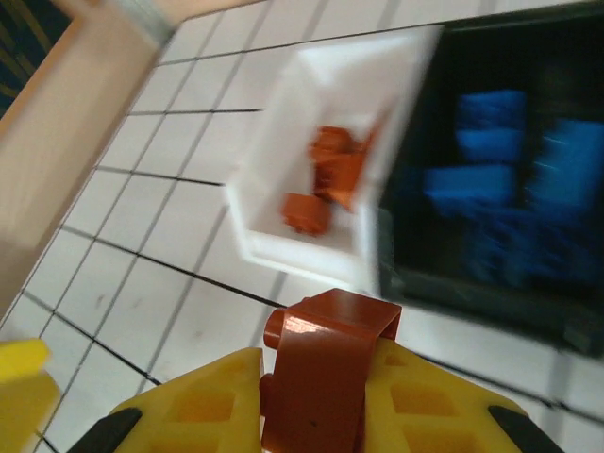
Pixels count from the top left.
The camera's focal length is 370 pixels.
**Which is nearer in depth, the point at (511, 391) or the point at (198, 400)?**
The point at (198, 400) is the nearer one.

**Estimate how far from the lens the point at (427, 61) is.**
Roughly 23.6 cm.

**Looking at this photo, what's the depth of the point at (279, 438)?**
About 7.9 cm.

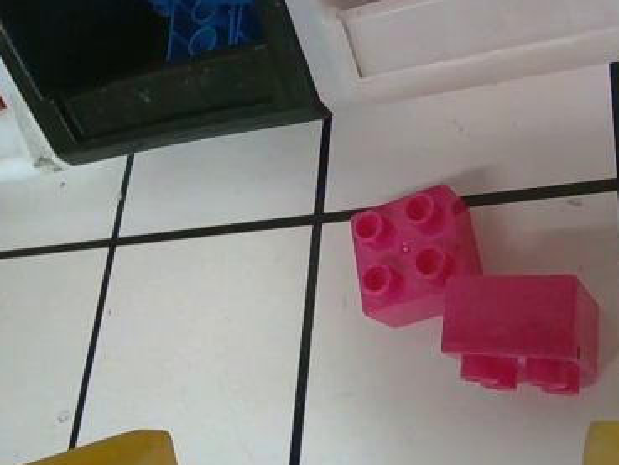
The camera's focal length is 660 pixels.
**Estimate how far from the lens the point at (24, 173) is.**
Roughly 28.3 cm.

**Looking at this photo, what's the depth of the point at (212, 163)?**
About 26.6 cm.

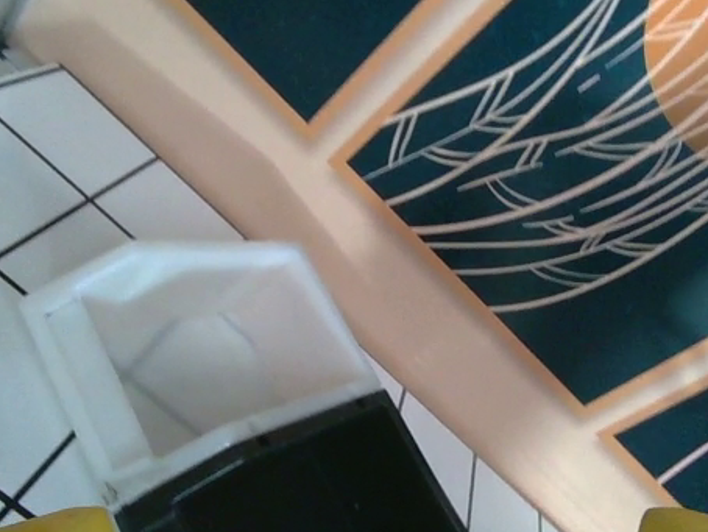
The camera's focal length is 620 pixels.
**Estimate how far from the lens the point at (640, 422) is.**
Roughly 54.6 cm.

**Looking at this photo, what's the depth of the point at (584, 203)?**
About 47.2 cm.

